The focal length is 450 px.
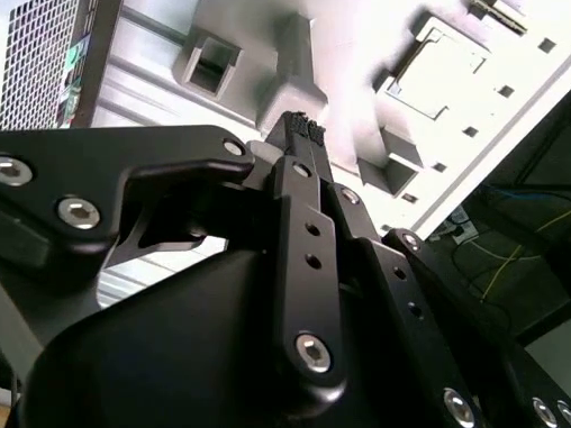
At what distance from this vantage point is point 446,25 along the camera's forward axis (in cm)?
31.3

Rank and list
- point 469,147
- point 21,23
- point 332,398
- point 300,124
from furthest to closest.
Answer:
point 469,147
point 21,23
point 300,124
point 332,398

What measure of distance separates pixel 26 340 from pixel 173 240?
4.9cm

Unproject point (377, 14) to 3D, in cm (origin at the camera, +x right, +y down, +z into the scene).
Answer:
(6.4, -14.1, 31.9)

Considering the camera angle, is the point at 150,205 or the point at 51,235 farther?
the point at 150,205

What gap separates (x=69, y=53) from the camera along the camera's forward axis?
28.7 centimetres

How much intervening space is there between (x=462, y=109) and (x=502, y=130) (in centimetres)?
4.5

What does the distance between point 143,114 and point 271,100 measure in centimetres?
19.4

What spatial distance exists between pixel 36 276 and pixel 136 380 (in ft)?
0.088

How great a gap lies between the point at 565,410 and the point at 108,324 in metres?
0.097

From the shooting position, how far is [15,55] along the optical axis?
8.23 inches

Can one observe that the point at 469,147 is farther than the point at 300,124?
Yes

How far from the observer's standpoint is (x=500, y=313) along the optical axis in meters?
1.726

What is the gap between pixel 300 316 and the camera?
0.248ft

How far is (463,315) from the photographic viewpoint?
0.370 feet

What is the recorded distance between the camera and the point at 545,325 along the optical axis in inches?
67.76

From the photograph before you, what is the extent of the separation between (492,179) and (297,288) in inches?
55.52

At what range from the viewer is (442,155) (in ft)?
1.297

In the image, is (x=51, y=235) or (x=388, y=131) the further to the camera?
(x=388, y=131)

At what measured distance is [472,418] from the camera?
0.076 meters

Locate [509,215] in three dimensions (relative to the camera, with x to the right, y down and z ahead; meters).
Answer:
(0.699, 0.004, 1.426)

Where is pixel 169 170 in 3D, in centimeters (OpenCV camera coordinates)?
(-2.6, -1.0, 9.9)

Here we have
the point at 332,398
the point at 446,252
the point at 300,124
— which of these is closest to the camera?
the point at 332,398
